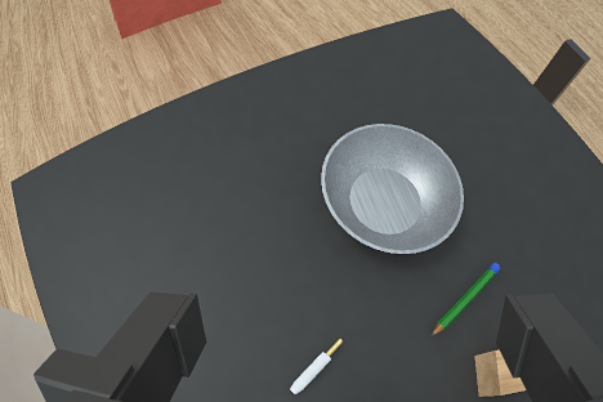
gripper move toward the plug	left by 30 millimeters, down by 142 millimeters, forward by 141 millimeters
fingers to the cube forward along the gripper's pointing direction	135 millimeters
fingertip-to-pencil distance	254 millimeters
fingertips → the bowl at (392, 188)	277 millimeters
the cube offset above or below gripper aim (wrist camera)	down by 152 millimeters
